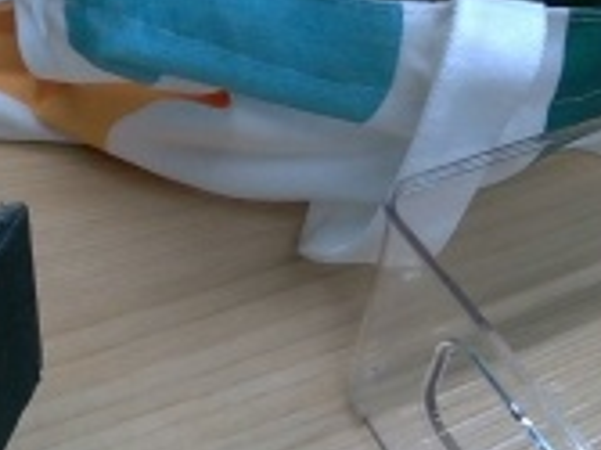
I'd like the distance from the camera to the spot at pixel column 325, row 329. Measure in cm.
25.4 cm
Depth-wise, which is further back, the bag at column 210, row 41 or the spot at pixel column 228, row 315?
The spot at pixel column 228, row 315
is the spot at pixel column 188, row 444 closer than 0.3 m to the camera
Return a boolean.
True
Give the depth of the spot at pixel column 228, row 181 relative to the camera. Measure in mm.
256 mm
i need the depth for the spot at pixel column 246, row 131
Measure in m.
0.227 m
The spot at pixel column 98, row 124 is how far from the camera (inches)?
10.4 in
